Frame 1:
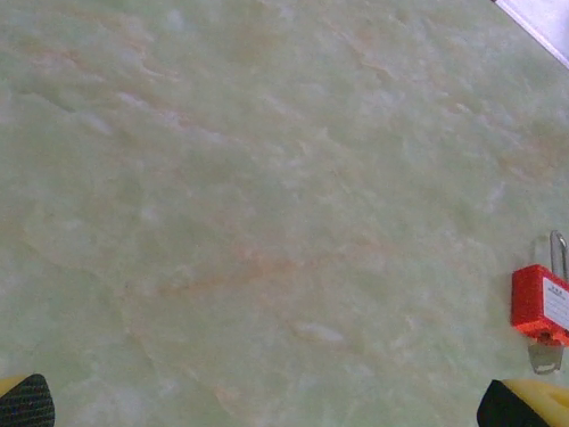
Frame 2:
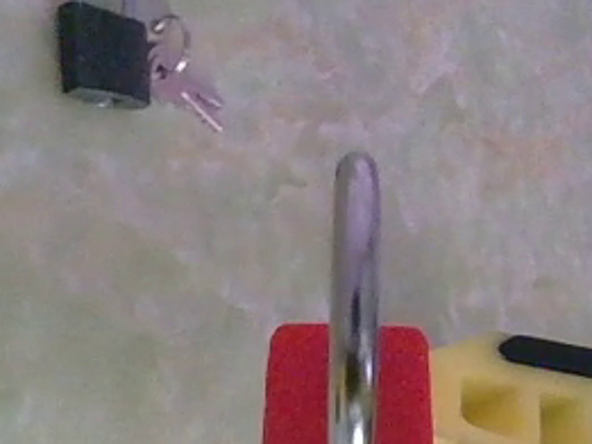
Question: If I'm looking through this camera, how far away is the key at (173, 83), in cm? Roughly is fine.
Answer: 33

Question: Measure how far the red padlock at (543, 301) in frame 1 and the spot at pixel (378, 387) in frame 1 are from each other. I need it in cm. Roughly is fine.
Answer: 14

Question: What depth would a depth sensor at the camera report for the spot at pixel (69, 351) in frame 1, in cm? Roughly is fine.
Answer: 18

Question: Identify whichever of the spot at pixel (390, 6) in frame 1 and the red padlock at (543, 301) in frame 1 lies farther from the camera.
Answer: spot at pixel (390, 6) in frame 1

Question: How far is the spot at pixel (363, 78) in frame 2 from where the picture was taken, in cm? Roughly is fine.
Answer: 43

